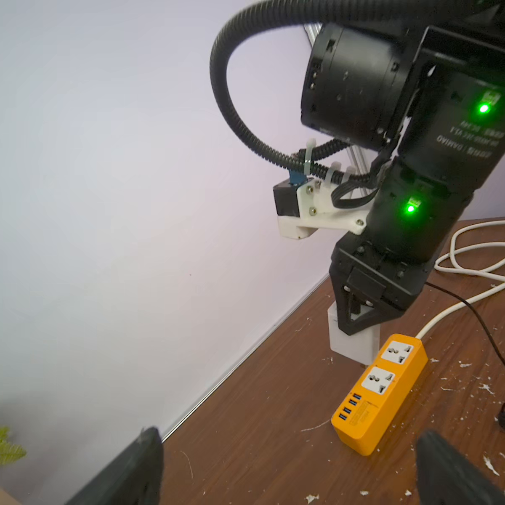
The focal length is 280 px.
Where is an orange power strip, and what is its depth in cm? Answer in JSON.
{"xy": [365, 413], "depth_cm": 33.7}
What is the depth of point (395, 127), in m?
0.155
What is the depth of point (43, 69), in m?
0.409
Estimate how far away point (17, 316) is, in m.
0.415
